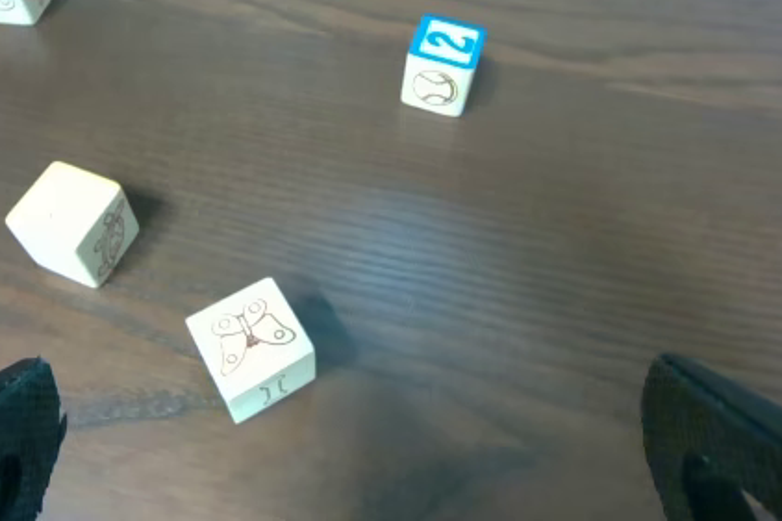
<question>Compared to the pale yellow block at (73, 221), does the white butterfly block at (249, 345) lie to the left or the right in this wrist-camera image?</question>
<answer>right</answer>
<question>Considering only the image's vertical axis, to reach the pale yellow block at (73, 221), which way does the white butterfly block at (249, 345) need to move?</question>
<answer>up</answer>
